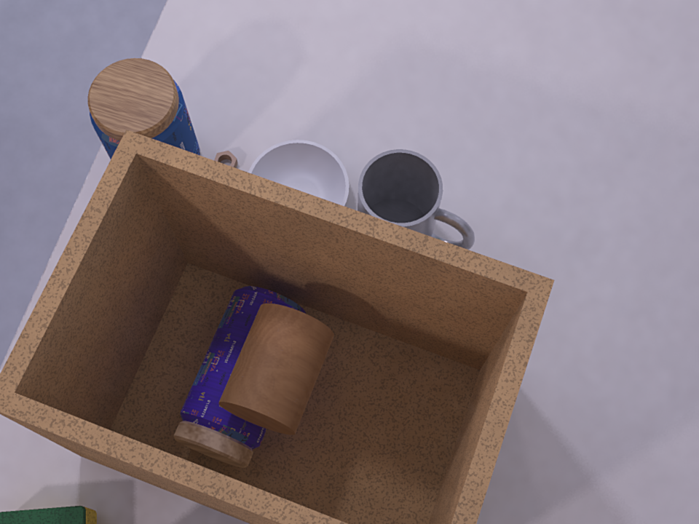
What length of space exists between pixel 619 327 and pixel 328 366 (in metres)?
0.256

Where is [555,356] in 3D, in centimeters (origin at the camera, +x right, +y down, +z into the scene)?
(17.8, 8.2, 79.6)

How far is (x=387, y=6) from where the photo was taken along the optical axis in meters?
0.916

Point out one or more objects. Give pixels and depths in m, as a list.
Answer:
- mug (408, 194): 0.826 m
- jar (140, 105): 0.744 m

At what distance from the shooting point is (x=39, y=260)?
5.538 ft

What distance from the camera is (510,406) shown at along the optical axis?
1.837 feet

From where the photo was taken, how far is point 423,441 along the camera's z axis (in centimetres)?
76.8

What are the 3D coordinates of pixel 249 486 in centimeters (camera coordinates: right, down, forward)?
(-5.9, 13.2, 54.3)

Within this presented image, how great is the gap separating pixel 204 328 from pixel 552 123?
0.376m

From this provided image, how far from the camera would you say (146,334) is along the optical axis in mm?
776

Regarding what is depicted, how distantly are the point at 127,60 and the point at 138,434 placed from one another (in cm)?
30.9

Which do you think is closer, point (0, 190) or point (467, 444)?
point (467, 444)

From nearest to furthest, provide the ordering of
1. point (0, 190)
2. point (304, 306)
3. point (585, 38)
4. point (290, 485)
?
point (290, 485) → point (304, 306) → point (585, 38) → point (0, 190)

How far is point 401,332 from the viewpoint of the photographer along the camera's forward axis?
2.531 ft

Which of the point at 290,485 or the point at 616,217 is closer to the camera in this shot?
the point at 290,485

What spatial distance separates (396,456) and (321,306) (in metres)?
0.141

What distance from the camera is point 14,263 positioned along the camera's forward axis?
5.529ft

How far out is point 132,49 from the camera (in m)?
1.840
